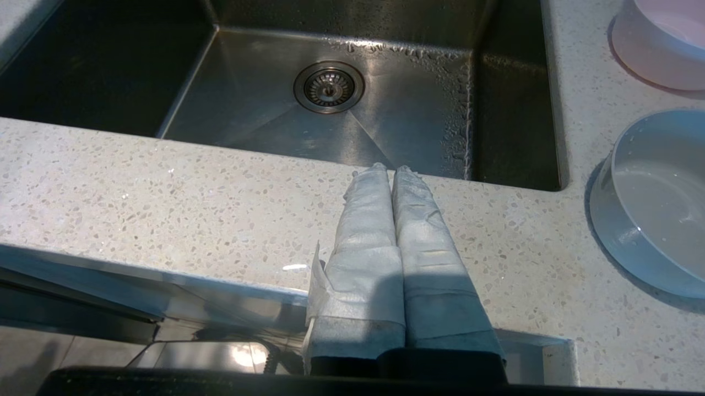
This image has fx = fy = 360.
For the drain at x=329, y=84, the width is 11.7 cm.
The z-distance from the camera to the pale pink bowl at x=664, y=59 is 26.4 cm.
